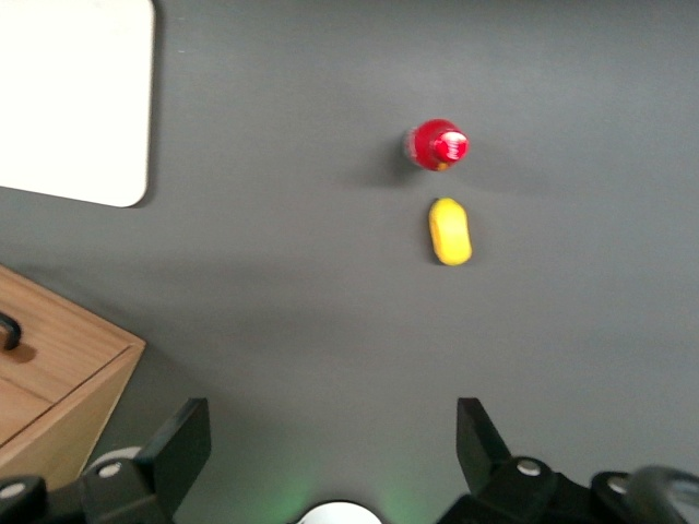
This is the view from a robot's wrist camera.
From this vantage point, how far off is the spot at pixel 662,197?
53.8 centimetres.
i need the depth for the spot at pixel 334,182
53.6 centimetres.
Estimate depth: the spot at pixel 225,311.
58.5 centimetres.
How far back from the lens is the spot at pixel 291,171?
53.3 centimetres.
